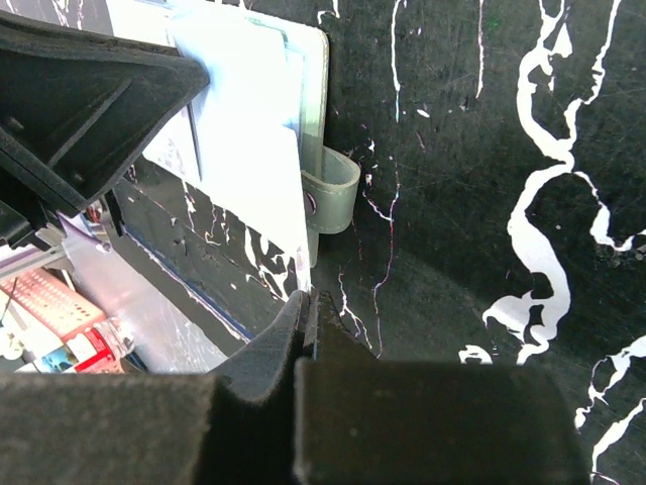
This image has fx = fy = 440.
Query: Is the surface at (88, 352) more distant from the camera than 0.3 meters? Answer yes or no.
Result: Yes
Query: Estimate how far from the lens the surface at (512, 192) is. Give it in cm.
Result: 12.6
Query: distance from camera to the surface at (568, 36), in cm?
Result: 9.9
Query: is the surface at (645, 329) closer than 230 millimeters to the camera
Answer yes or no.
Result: Yes
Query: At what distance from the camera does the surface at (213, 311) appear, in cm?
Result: 34.8
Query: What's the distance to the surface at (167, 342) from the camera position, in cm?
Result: 52.8
